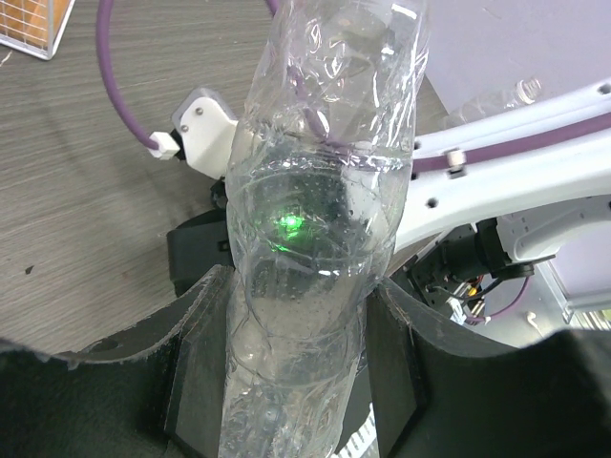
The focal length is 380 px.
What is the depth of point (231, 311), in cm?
12.7
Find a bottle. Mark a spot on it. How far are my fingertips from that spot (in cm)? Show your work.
Where the fingertips would meet: at (297, 277), depth ~ 14.9 cm
Bottle: at (319, 172), depth ~ 11.0 cm
Forward = object depth - fingertip depth = 11.0 - 14.9 = -3.9 cm
Right of the fingertips ~ 0.7 cm
Down from the fingertips ~ -3.6 cm
Distance = sqrt(forward**2 + right**2 + down**2) = sqrt((-3.9)**2 + 0.7**2 + (-3.6)**2) = 5.4 cm
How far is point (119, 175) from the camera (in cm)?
35.1
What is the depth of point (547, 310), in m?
0.705
